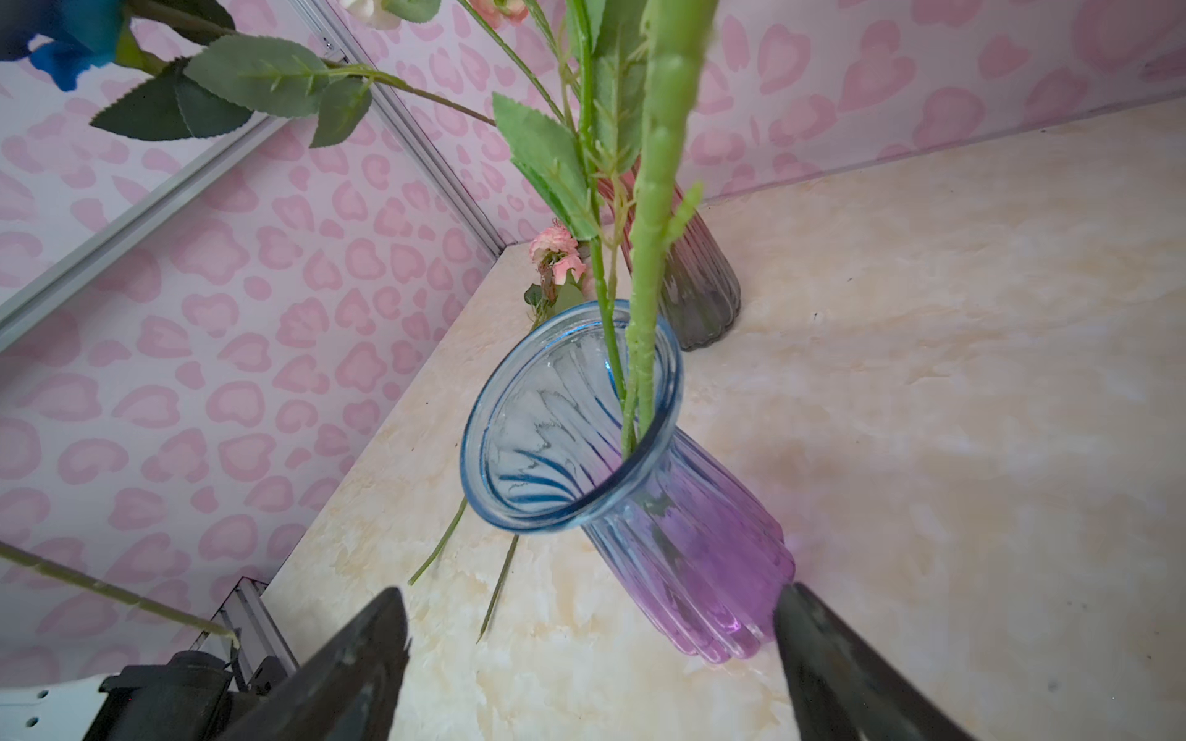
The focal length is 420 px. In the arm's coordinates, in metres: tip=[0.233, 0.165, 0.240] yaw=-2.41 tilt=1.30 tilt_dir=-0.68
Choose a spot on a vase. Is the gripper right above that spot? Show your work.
Vase: at (681, 531)
Spot straight below the gripper: (792, 729)
Offset right in the picture ≈ -0.002 m
Offset up in the picture ≈ 0.054 m
Picture right, in the arm's axes = (cos(yaw), sin(yaw)) = (cos(-2.41), sin(-2.41)) = (-0.744, -0.668)
Picture up, in the arm's axes = (-sin(yaw), cos(yaw)) = (0.668, -0.744)
Move = offset right × picture right + offset up × picture up = -0.002 × (-0.744, -0.668) + 0.054 × (0.668, -0.744) = (0.038, -0.039) m
Goal = tip + move = (0.233, 0.165) + (0.038, -0.039) = (0.271, 0.126) m
Distance to move = √(0.038² + (-0.039)²) = 0.054 m
Lined up (within 0.02 m)? 0.054 ≥ 0.02, so no
